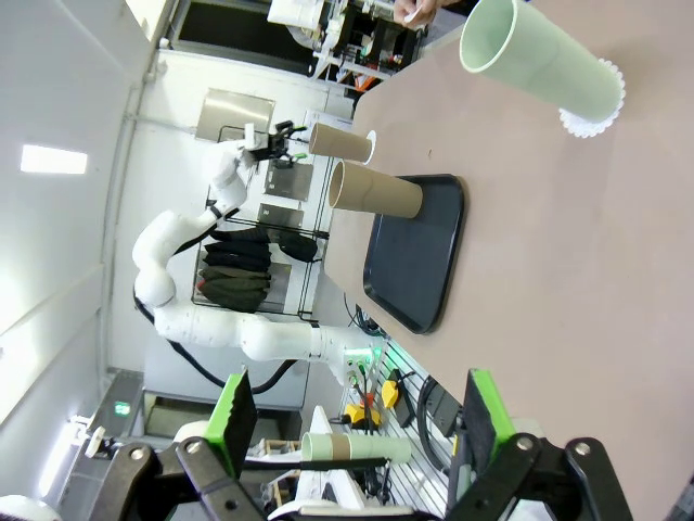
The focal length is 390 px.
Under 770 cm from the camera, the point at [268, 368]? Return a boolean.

true

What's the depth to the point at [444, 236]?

around 61.6 cm

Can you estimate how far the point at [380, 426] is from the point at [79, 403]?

around 387.7 cm

